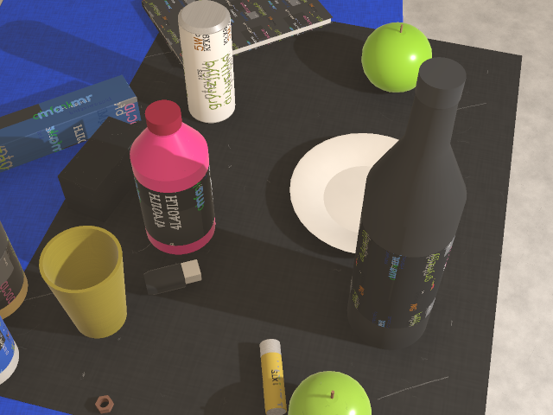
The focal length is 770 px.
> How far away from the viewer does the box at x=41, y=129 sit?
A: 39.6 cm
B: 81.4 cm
B
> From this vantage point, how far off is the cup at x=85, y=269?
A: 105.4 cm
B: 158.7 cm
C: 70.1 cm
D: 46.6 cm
C
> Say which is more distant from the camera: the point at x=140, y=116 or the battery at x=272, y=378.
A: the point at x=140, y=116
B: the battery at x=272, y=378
A
